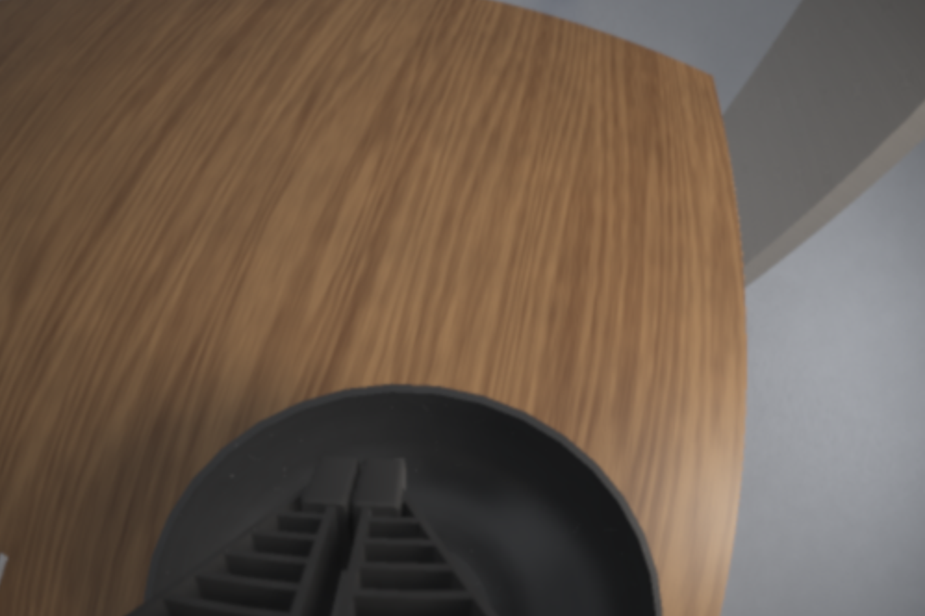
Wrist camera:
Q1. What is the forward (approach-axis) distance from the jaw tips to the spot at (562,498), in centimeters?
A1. 6.4 centimeters

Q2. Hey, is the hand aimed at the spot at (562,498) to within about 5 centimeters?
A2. no

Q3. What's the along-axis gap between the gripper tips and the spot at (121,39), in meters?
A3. 0.266 meters

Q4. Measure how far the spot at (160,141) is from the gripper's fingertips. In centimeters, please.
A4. 27.9 centimeters

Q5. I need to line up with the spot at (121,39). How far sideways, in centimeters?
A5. 25.7 centimeters left

